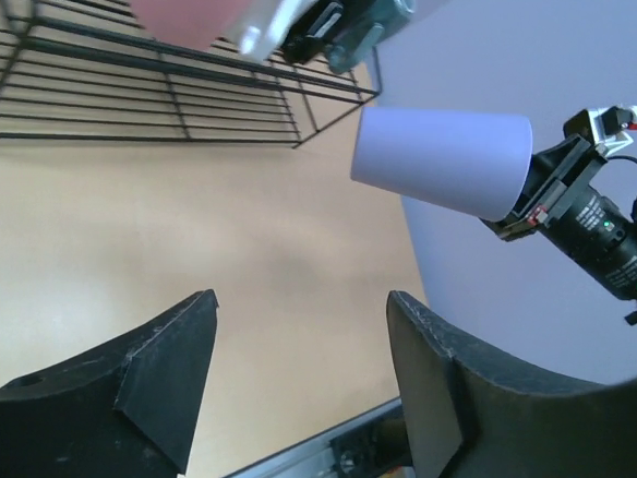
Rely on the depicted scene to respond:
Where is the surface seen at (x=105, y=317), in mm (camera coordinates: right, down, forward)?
(-193, 71, 381)

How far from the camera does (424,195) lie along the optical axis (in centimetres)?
34.2

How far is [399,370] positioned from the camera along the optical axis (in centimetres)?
12.7

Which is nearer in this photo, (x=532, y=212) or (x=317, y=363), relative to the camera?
(x=532, y=212)

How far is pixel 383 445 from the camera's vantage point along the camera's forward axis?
1.887 feet

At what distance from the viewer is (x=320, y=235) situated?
0.659 meters

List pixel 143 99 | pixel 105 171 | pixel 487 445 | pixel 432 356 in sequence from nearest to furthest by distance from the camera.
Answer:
pixel 487 445 < pixel 432 356 < pixel 105 171 < pixel 143 99

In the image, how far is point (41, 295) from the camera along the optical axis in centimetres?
34.8

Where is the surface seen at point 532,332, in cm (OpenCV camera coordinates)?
(38.7, 16.8, 76.0)

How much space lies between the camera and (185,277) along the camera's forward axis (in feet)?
1.498

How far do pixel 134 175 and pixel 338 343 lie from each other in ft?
1.165

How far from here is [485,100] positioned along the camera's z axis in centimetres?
84.0

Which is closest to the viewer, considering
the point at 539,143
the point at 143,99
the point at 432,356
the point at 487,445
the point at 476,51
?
the point at 487,445

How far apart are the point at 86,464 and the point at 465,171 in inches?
11.83

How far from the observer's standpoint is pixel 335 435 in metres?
0.551

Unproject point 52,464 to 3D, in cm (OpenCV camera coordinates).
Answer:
(-3.8, 3.2, 6.0)

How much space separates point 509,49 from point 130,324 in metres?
0.813

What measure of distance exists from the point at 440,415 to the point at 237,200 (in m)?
0.488

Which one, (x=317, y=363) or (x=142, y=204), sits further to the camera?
(x=317, y=363)

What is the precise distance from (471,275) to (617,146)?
48.2 centimetres

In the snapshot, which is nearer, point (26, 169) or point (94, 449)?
point (94, 449)

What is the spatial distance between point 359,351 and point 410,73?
63.1 centimetres

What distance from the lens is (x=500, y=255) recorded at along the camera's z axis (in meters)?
0.805
